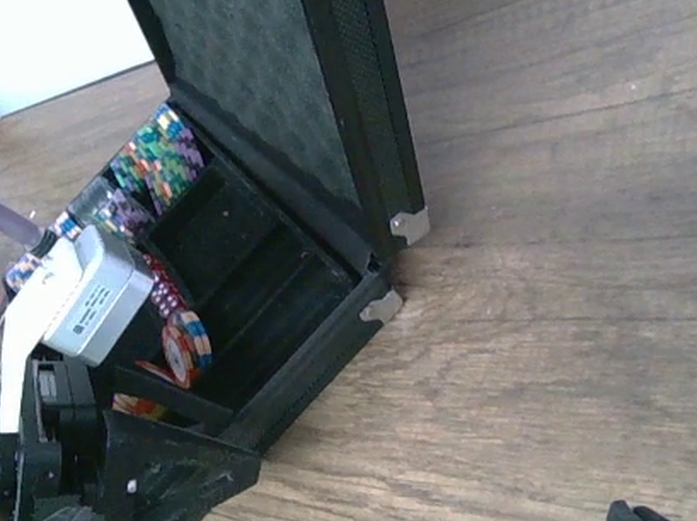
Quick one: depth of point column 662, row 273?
28.3 cm.
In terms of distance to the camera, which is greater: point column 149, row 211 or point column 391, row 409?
Point column 149, row 211.
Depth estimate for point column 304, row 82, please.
32.1 cm.
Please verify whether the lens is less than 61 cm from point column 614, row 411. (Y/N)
Y.
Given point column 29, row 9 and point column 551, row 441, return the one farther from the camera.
Point column 29, row 9.
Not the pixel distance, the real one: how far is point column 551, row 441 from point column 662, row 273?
8.6 cm.
